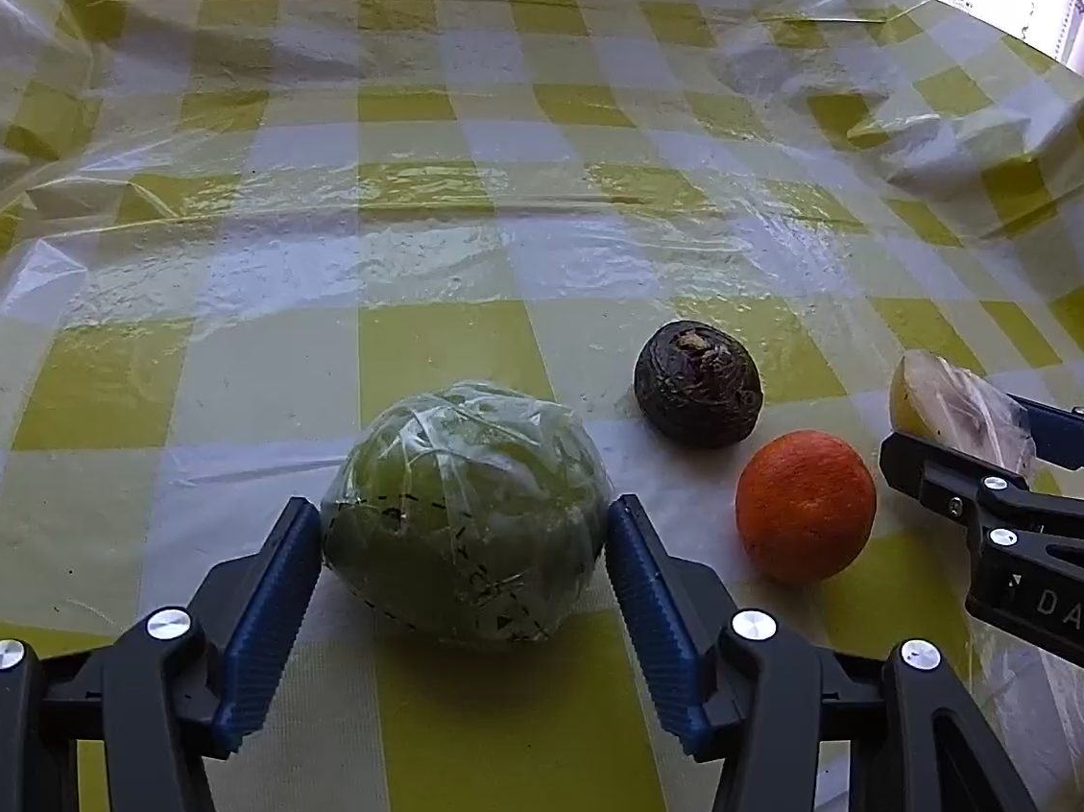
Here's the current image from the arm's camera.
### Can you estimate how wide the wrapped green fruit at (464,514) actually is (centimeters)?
5.3 centimetres

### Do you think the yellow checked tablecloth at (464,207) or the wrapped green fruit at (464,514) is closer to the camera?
the wrapped green fruit

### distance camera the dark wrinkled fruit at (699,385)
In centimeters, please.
15.5 centimetres

